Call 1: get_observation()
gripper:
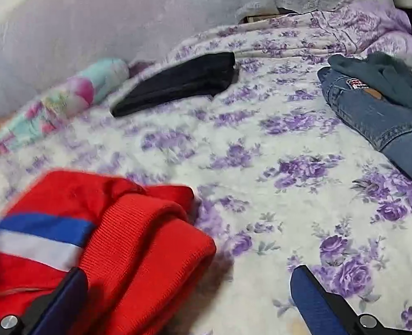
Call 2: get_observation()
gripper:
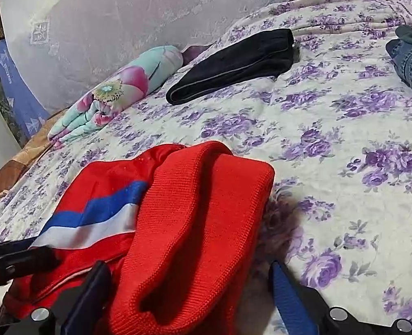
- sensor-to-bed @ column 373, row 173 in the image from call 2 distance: 0.130 metres
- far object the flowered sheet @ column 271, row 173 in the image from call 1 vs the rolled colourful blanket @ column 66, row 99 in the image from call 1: the rolled colourful blanket
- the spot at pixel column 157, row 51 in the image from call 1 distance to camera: 0.848 metres
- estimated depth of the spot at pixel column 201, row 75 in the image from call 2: 0.489 metres
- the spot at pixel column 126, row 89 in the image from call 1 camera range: 0.759 metres
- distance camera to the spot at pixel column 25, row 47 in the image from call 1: 0.832 metres
